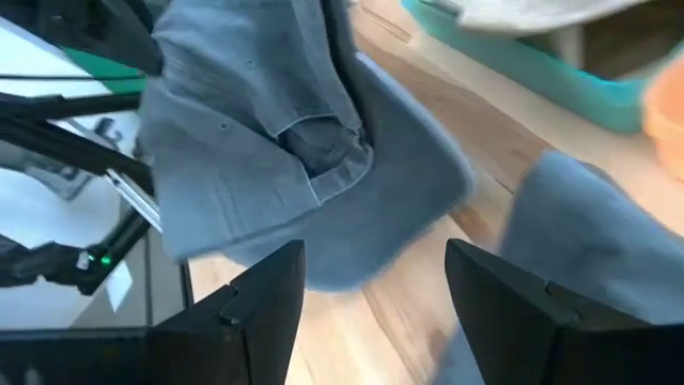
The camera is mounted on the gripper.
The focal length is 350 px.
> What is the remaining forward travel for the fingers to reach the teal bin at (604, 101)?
Around 10.6 centimeters
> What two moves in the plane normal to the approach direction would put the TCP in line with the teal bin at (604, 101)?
Right: 13.6 centimeters; up: 3.6 centimeters
